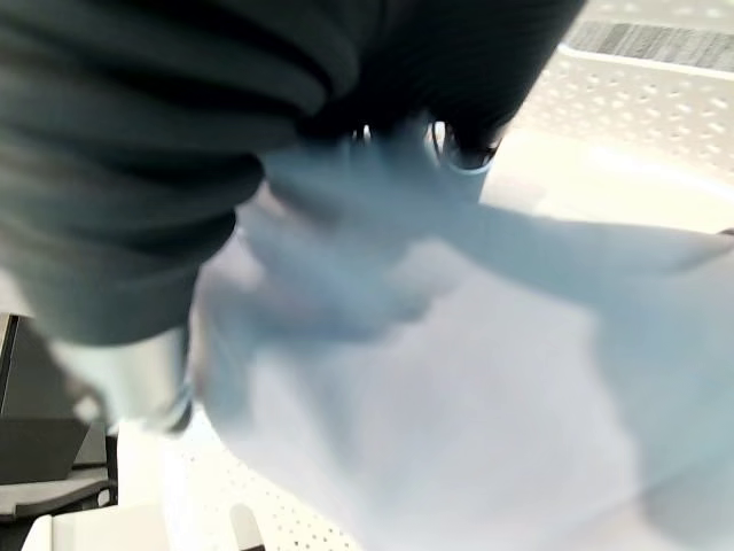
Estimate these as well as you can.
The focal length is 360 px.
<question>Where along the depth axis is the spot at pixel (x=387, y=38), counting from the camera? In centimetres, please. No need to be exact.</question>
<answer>The depth is 7 cm.</answer>
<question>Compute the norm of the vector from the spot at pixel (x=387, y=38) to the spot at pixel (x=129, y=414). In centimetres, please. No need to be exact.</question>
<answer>12 cm or so.</answer>
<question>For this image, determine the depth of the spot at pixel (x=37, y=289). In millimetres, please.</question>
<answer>73 mm from the camera.</answer>
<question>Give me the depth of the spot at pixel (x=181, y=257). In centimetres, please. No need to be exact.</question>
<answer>Looks like 8 cm.</answer>
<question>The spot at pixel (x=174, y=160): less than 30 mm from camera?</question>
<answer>no</answer>
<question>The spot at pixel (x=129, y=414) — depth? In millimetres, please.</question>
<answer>The camera is 107 mm from the spot at pixel (x=129, y=414).</answer>
